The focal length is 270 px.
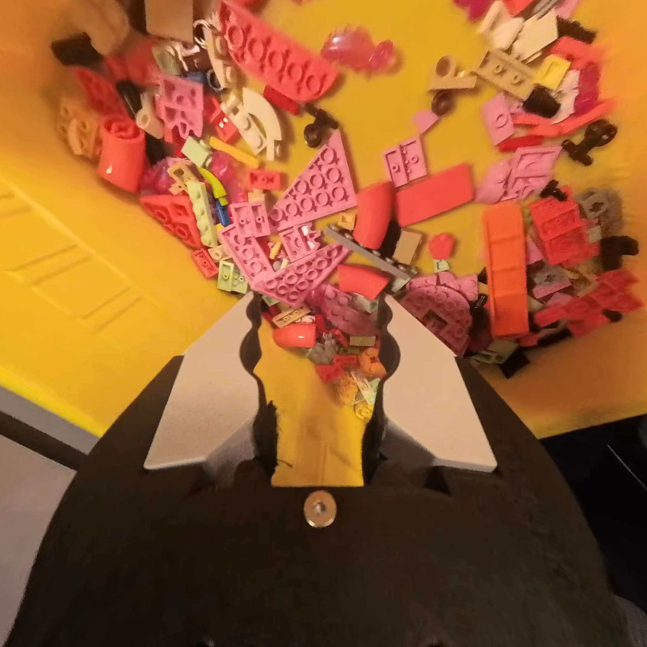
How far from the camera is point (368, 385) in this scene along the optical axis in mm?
198

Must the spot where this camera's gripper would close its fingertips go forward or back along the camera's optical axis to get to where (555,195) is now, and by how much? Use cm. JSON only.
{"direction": "back", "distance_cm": 3.3}

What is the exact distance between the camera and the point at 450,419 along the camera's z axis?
0.071 meters

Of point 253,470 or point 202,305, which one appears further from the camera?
point 202,305

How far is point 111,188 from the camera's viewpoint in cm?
12.8

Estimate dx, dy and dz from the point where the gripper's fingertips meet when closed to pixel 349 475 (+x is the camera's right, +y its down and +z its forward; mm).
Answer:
(17, 118, 31)

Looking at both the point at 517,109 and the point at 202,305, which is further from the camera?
the point at 202,305

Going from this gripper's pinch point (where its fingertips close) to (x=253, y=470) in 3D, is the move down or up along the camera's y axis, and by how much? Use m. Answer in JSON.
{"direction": "down", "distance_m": 0.047}

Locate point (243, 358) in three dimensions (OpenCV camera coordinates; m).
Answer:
(-0.027, 0.012, 0.092)

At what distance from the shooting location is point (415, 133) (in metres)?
0.115

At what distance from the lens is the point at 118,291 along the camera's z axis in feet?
0.372

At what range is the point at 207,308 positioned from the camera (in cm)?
14.5

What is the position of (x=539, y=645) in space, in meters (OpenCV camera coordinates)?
(0.029, 0.043, 0.037)

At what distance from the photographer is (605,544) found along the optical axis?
1.168ft

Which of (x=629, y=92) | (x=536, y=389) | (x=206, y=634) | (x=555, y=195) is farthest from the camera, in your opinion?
(x=536, y=389)

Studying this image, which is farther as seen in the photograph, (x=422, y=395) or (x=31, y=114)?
(x=31, y=114)

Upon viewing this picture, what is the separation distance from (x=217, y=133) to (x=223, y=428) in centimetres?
12.7

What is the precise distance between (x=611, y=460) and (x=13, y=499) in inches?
108.61

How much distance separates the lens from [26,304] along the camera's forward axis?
89 millimetres

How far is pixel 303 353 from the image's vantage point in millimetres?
192

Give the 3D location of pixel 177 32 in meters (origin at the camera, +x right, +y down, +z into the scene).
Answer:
(-0.055, -0.109, 0.101)

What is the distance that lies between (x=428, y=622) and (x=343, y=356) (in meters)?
0.149

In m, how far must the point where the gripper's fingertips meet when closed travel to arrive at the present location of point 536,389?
0.134

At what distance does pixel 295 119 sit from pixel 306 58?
0.065 feet

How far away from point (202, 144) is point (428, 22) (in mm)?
99

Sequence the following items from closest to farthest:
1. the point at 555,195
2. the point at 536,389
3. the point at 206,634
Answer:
the point at 206,634, the point at 555,195, the point at 536,389

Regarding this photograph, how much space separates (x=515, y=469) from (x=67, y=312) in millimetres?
143
